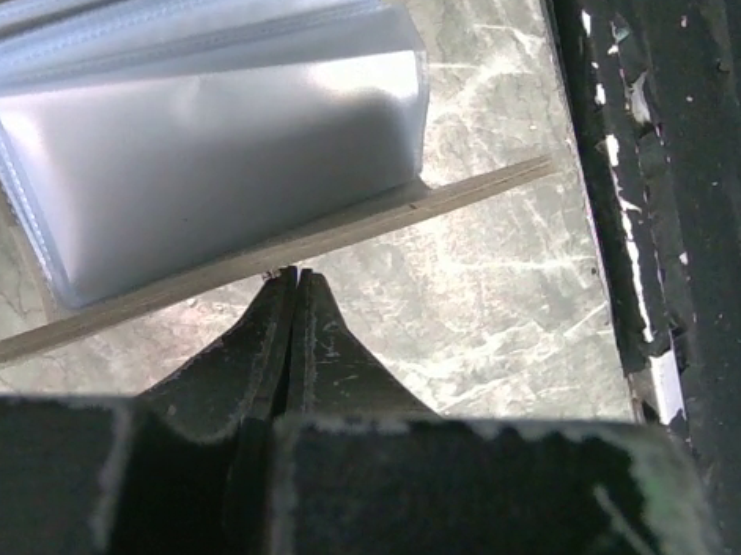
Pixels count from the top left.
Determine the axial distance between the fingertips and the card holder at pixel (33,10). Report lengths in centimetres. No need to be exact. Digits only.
5
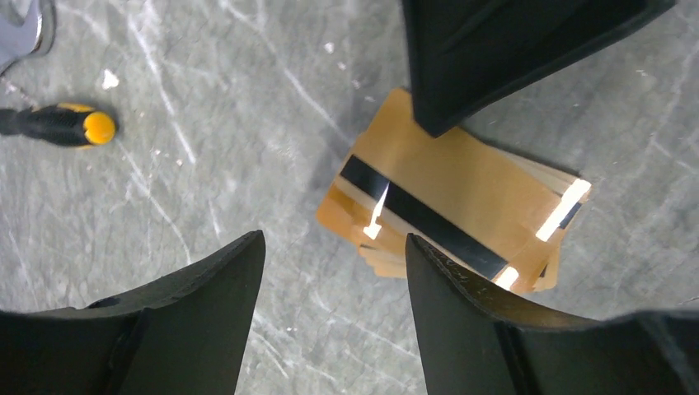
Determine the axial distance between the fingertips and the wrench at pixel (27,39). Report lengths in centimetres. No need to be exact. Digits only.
12
